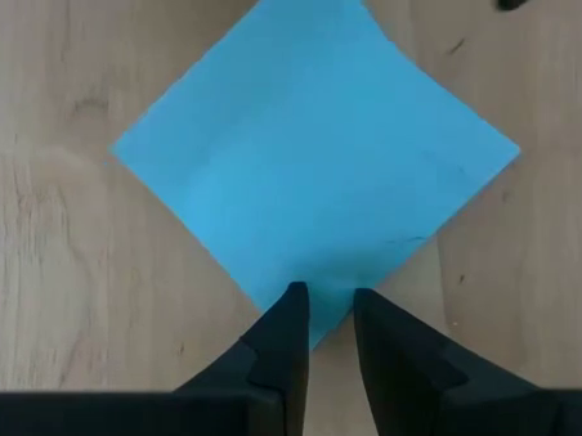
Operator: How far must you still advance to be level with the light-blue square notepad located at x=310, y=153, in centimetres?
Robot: 1.0 cm
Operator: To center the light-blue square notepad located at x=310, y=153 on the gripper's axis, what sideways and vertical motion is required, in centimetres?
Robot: 0.6 cm to the left, 3.9 cm up
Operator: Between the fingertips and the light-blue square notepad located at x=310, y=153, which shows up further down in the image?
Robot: the fingertips
